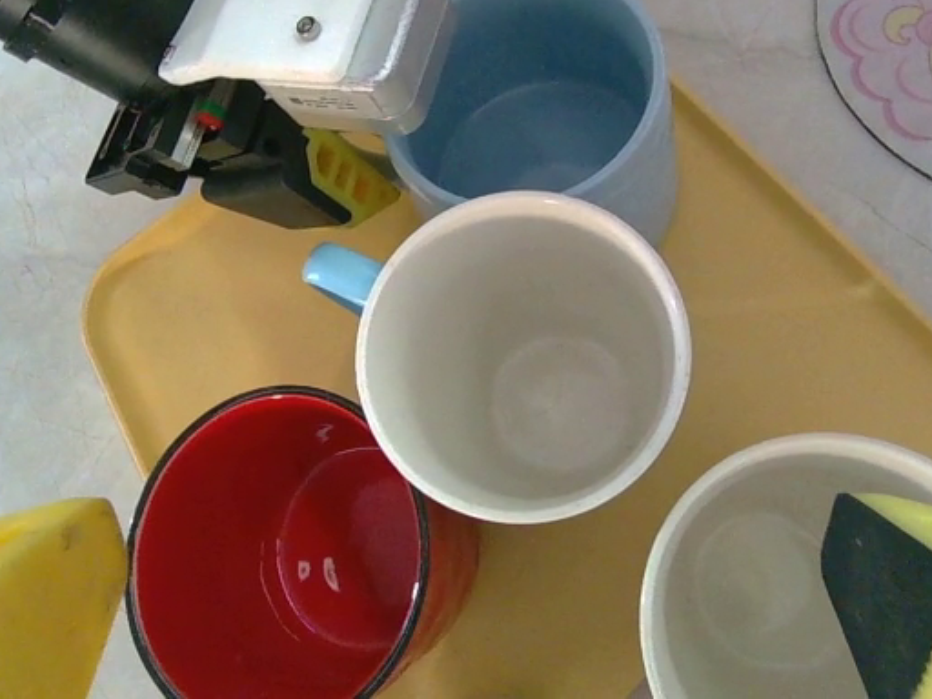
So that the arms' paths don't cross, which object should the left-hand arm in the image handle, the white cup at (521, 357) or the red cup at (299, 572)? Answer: the red cup
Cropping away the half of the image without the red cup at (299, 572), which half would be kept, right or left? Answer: left
